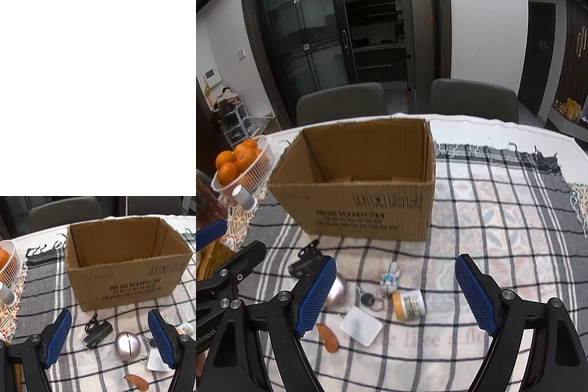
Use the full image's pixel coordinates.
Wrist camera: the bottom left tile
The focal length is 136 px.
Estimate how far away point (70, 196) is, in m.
2.780
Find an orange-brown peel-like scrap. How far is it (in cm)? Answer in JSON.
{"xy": [137, 382], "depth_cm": 19.9}
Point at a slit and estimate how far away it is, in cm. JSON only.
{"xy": [130, 348], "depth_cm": 23.2}
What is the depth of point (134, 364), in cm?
23.4
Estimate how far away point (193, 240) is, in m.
0.501
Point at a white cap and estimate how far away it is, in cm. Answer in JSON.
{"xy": [5, 293], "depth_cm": 29.4}
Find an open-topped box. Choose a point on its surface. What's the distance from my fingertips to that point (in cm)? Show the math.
Where the fingertips would meet: pixel (109, 311), depth ≈ 13.1 cm
Open-topped box: pixel (129, 267), depth ≈ 21.4 cm
Ahead = object depth - fingertip depth = 21.4 - 13.1 = 8.3 cm
Right of the fingertips ≈ 3.1 cm
Down from the fingertips ≈ -4.8 cm
Straight-line distance = √(ahead² + right² + down²) = √(8.3² + 3.1² + (-4.8)²) = 10.1 cm
